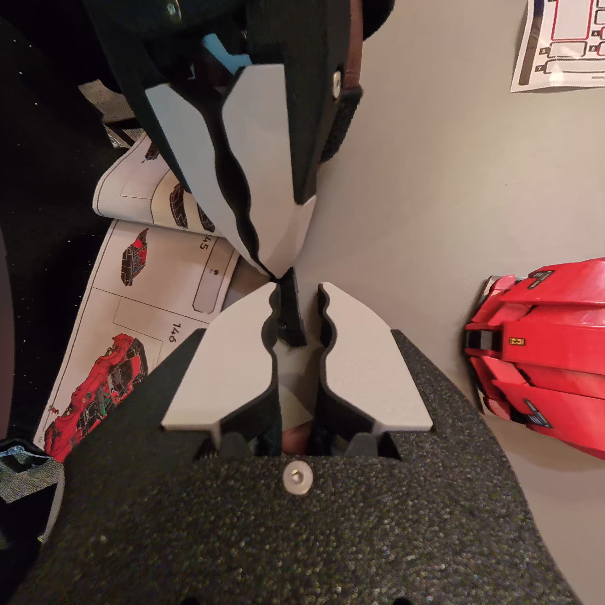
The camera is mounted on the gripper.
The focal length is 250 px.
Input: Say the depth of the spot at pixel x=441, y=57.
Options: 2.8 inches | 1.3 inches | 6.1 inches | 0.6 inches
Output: 6.1 inches
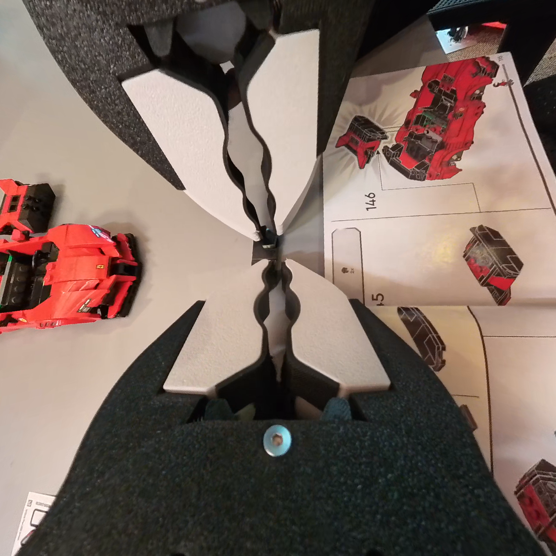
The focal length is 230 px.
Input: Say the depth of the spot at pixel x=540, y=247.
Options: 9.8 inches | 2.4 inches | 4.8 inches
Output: 4.8 inches
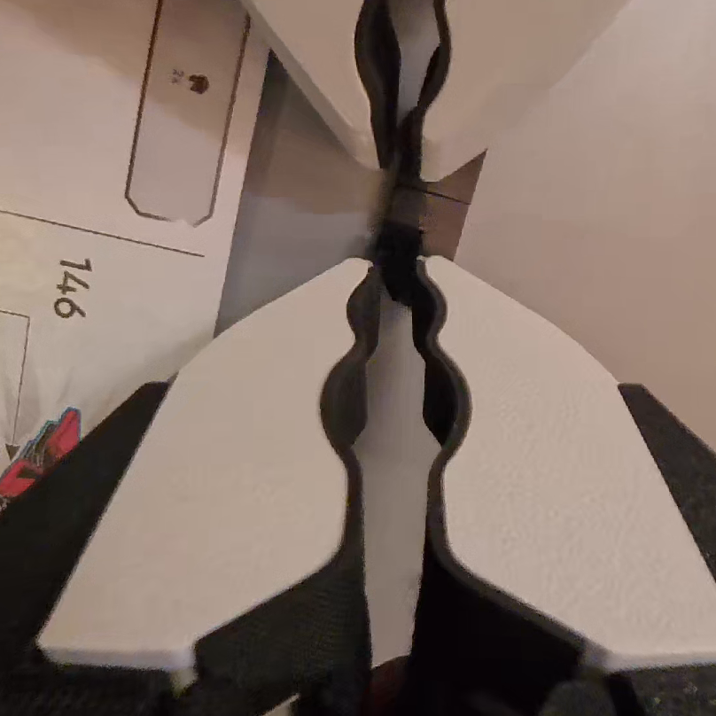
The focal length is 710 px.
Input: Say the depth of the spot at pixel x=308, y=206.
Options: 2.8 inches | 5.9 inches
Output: 5.9 inches
